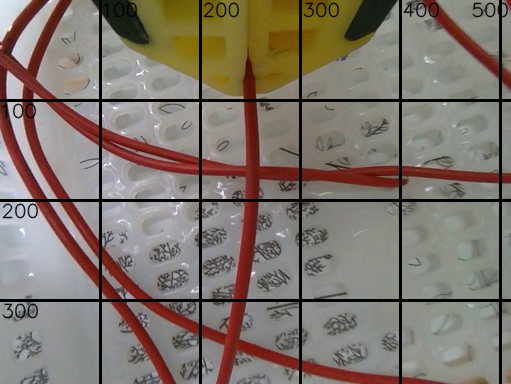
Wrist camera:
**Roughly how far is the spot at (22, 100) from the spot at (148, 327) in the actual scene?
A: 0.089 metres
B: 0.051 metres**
A

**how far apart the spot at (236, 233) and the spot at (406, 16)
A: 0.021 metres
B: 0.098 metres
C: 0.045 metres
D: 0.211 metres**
B

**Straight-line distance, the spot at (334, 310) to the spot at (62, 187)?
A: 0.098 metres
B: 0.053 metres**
A

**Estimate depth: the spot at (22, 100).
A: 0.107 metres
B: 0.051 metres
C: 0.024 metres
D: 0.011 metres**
A

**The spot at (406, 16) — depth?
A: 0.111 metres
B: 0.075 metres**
A

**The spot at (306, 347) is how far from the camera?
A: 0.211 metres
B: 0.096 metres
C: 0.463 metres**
B

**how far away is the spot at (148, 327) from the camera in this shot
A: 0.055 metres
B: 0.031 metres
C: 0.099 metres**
C

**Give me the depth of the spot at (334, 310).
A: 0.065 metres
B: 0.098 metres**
B

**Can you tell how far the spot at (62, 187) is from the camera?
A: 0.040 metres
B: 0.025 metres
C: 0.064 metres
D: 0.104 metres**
D

